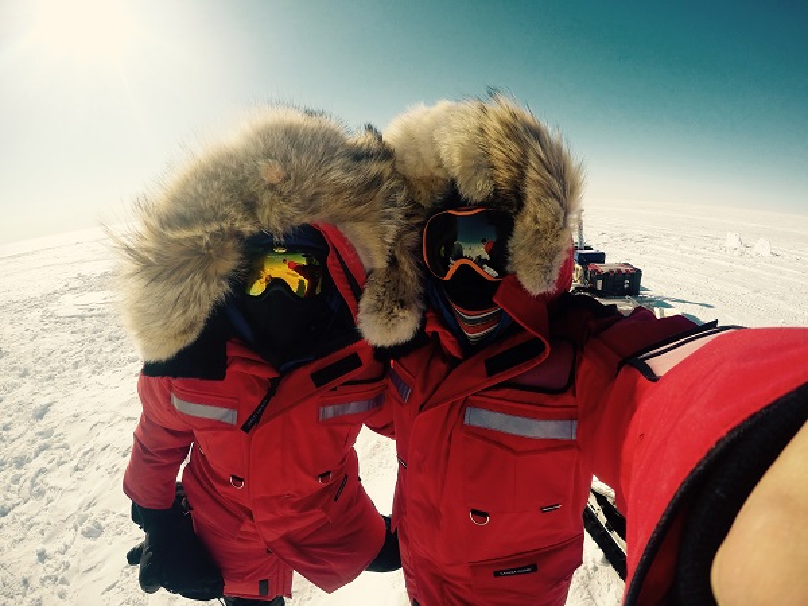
### check: width of the second person in red parka at x=259, y=357 < 100 cm?
1: No
2: Yes
2: Yes

### What's the depth to the red parka at x=270, y=457?
1: 98.0 cm
2: 55.0 cm
1: 98.0 cm

### For a 7 cm opening, is the black glove at x=174, y=554 narrow enough?
1: Yes
2: No
2: No

### Would you mind estimating how wide the red parka at x=270, y=457 is?
1: 52.5 cm
2: 101.8 cm
3: 27.0 cm
1: 52.5 cm

### Who's farther from the camera here, the black glove at x=174, y=554 or the fur ruff at x=270, y=202?
1: the black glove
2: the fur ruff
1: the black glove

### What's the distance to the second person in red parka at x=259, y=357 from the camera position?
1: 96.6 cm
2: 190.8 cm
1: 96.6 cm

### 70 cm wide hole, the fur ruff at x=270, y=202 pass or not
1: Yes
2: No
1: Yes

